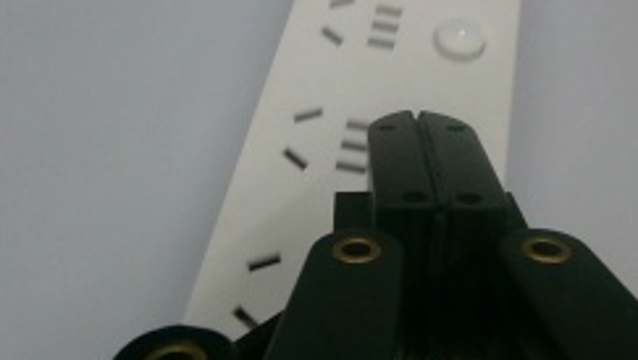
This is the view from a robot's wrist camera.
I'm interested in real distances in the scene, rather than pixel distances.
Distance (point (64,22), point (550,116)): 17.8 cm
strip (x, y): (397,17)
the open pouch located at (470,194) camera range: no open pouch in this image
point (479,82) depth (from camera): 16.2 cm
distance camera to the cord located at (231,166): cord not visible
